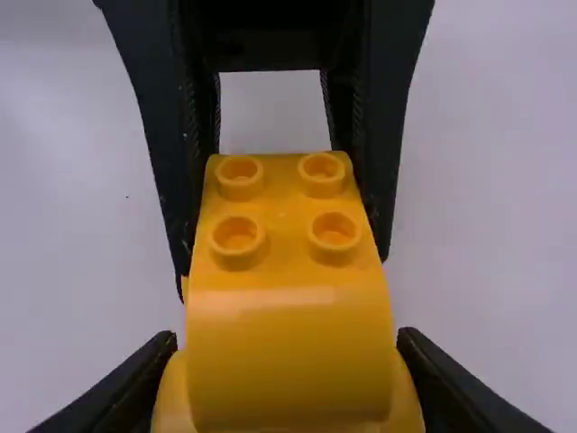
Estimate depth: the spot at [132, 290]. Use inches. 4.9 in
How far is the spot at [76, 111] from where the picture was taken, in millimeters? 197 mm
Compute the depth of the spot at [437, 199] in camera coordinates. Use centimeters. 15.7 cm
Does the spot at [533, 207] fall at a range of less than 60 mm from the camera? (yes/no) no
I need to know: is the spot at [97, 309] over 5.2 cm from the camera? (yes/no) yes
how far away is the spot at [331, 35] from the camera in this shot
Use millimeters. 103 mm
